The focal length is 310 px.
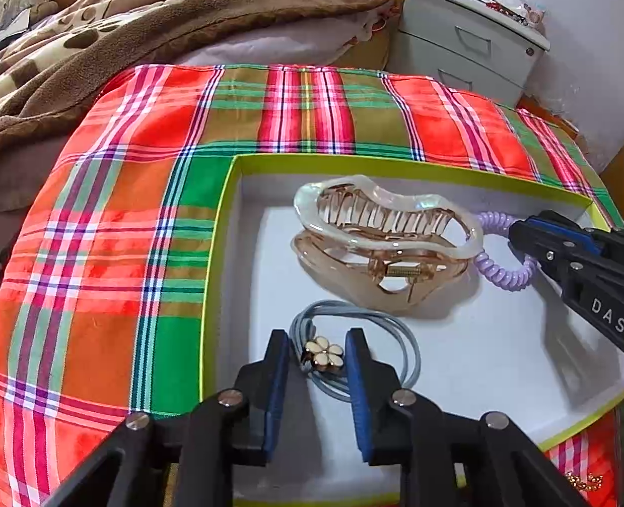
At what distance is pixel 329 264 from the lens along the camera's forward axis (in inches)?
5.18

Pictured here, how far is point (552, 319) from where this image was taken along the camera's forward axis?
149mm

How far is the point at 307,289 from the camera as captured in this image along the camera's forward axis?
0.474 feet

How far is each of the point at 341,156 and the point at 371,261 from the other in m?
0.06

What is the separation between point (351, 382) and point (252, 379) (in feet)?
0.11

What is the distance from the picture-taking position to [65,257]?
137 mm

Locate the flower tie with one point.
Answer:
(323, 353)

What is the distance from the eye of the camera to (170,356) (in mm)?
122

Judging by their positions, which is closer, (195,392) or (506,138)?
(195,392)

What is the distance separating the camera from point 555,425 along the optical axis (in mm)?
111

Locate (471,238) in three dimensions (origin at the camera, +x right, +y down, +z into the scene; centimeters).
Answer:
(7.5, -0.7, 13.2)

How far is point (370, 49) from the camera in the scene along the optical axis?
660 mm

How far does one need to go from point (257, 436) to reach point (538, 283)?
0.19 metres

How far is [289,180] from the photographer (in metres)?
0.16

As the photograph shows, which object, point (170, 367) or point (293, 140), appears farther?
point (293, 140)

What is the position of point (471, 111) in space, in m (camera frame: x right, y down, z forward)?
(0.157, -0.141, 0.253)

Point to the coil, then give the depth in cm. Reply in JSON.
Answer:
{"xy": [502, 273], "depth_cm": 15.7}

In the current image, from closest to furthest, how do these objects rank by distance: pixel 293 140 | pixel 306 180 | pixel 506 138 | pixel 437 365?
1. pixel 437 365
2. pixel 306 180
3. pixel 293 140
4. pixel 506 138

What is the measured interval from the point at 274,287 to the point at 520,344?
0.451 ft
